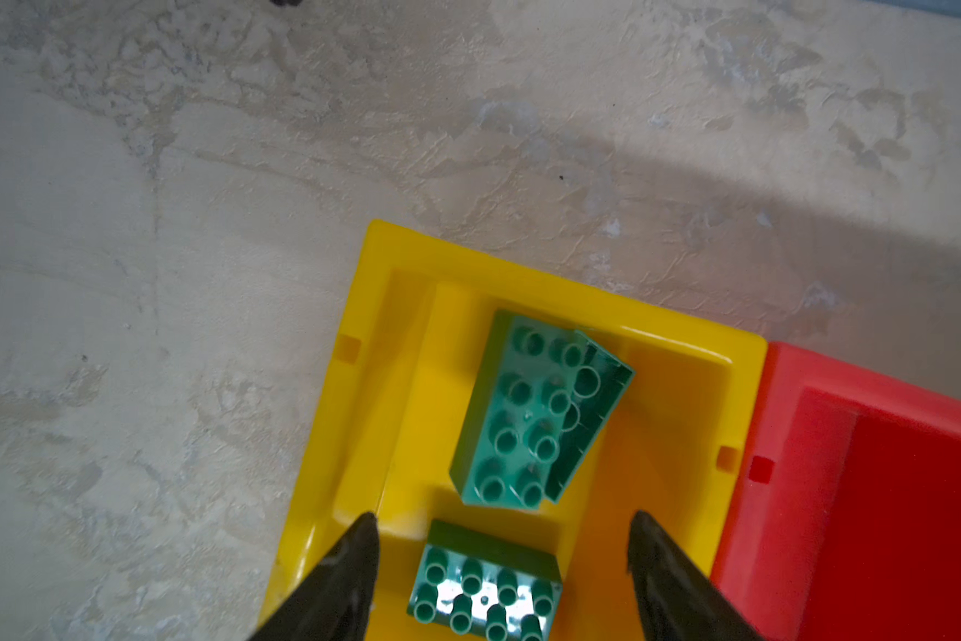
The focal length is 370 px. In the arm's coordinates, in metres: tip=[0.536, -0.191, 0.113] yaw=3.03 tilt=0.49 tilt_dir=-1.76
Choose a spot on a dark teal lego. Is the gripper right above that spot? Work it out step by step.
Dark teal lego: at (488, 585)
Spot straight below the gripper: (495, 474)
Offset right in the picture ≈ -0.001 m
Offset up in the picture ≈ -0.060 m
Picture right, in the arm's axes = (cos(yaw), sin(yaw)) = (cos(3.03), sin(3.03)) = (-0.994, 0.111)
Picture up, in the arm's axes = (-sin(yaw), cos(yaw)) = (-0.111, -0.994)
Move = offset right × picture right + offset up × picture up = -0.001 × (-0.994, 0.111) + (-0.060) × (-0.111, -0.994) = (0.008, 0.060) m
Goal = tip + move = (0.536, -0.191) + (0.008, 0.060) = (0.544, -0.131) m
Length of the move = √(0.008² + 0.060²) = 0.061 m
Lined up (within 0.02 m)? 0.061 ≥ 0.02, so no
